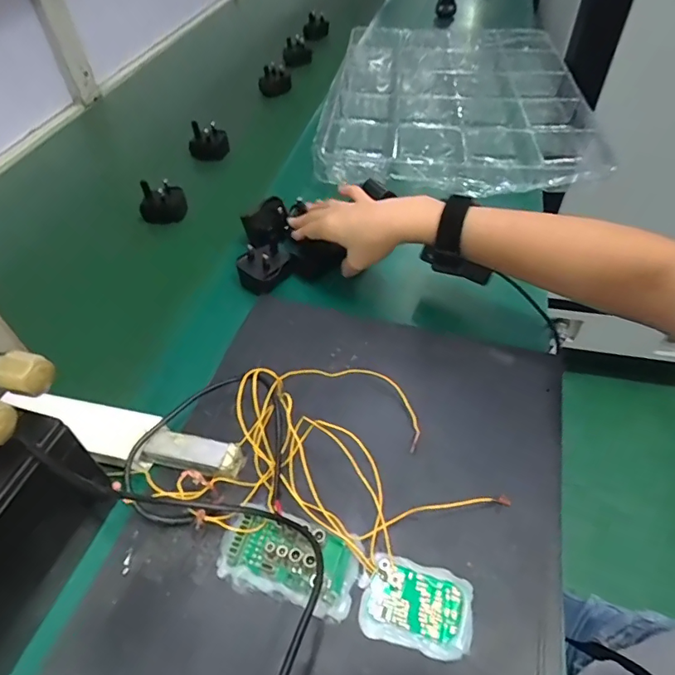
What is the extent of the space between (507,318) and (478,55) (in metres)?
0.64

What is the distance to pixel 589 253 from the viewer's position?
0.34 meters

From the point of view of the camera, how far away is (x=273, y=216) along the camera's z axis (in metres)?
0.53

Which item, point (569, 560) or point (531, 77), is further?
point (569, 560)

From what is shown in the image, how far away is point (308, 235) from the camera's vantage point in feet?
1.58

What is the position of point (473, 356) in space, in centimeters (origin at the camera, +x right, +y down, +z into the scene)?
(12.2, 1.7, 43.3)

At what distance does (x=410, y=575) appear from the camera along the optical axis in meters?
0.32

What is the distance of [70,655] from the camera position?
29.0 centimetres

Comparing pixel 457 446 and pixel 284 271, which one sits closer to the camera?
pixel 457 446

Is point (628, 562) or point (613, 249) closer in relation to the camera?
point (613, 249)

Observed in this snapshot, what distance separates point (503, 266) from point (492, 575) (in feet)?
0.76

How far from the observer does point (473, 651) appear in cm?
29.1

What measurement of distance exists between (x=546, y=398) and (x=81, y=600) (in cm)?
37.2

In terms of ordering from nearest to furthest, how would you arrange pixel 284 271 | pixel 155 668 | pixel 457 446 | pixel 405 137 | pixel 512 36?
pixel 155 668
pixel 457 446
pixel 284 271
pixel 405 137
pixel 512 36

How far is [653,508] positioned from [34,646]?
3.799 feet

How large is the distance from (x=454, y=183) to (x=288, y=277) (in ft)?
0.79

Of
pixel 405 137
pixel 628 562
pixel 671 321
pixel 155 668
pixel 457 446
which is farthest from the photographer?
pixel 628 562

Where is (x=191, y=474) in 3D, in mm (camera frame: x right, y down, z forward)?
(-102, 96, 337)

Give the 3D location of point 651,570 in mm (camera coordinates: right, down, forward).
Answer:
(663, 493, 1022)

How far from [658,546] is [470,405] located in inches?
36.67

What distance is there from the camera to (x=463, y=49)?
2.835ft

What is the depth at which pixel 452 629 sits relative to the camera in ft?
0.97

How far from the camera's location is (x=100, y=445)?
0.36 metres
